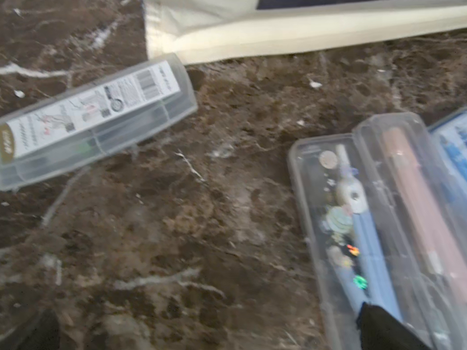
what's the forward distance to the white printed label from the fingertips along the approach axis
11.1 cm.
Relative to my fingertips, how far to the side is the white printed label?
Left by 7.3 cm.
